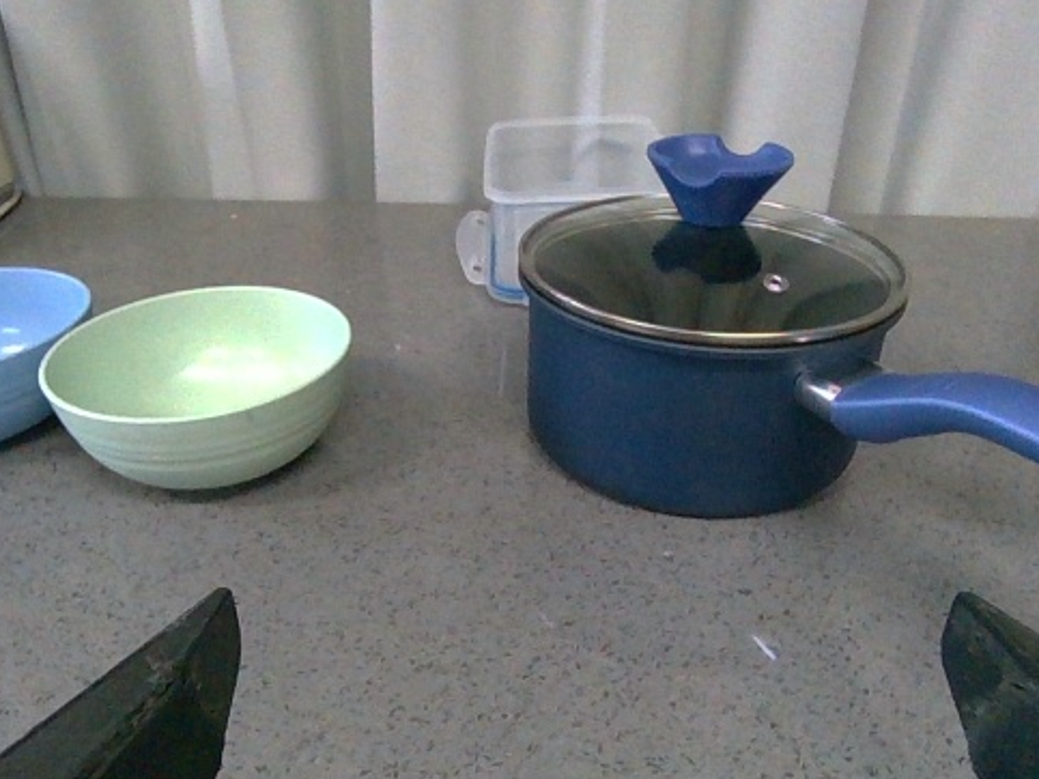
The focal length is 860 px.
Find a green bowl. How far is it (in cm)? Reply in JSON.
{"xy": [198, 388], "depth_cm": 44.2}
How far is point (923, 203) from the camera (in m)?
0.753
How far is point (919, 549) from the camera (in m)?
0.349
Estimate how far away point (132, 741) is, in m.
0.075
